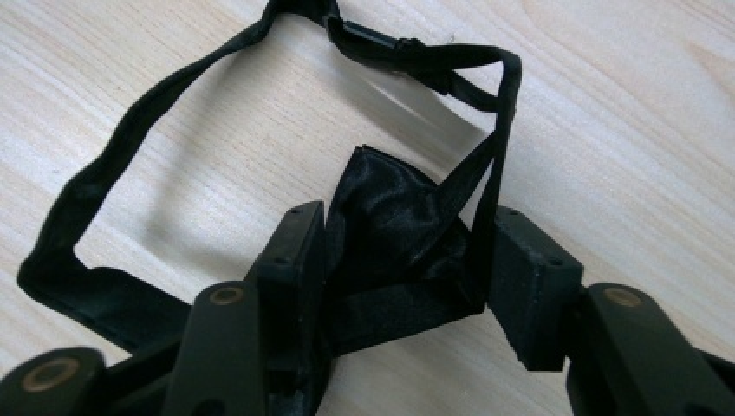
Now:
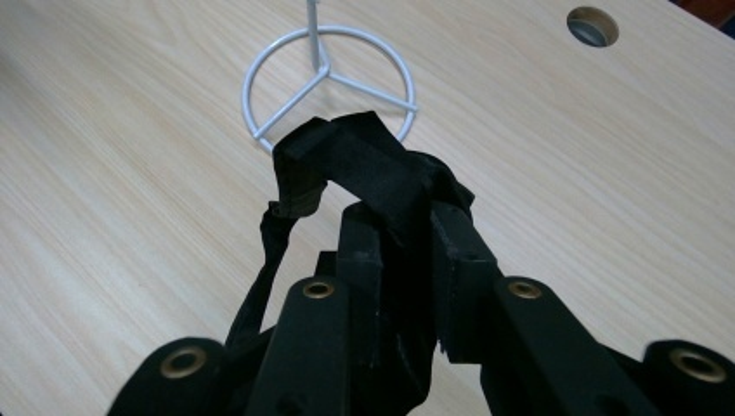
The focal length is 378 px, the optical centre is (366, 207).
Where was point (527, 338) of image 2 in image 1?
on the gripper
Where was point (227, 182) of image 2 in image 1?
out of view
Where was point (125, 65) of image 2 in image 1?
out of view
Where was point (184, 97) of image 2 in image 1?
out of view
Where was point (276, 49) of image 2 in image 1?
out of view
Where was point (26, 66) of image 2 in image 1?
out of view
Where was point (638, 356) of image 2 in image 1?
out of view
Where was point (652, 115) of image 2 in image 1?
out of view
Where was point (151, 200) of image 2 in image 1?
out of view
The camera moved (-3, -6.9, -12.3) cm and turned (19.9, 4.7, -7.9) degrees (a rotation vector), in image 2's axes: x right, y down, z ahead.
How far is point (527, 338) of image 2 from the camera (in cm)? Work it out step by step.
In image 1: it moves with the camera, so can't triangulate
Depth: about 5.8 cm
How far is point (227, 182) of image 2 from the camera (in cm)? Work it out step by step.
In image 1: out of view, so can't triangulate
Depth: about 27.2 cm
